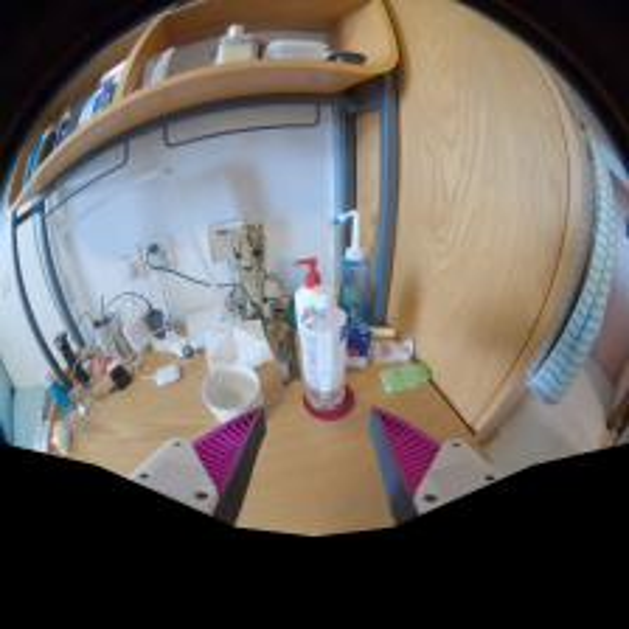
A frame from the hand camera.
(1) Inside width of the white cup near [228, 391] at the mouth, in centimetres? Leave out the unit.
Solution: 8.3
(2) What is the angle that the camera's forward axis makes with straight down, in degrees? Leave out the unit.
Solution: 54
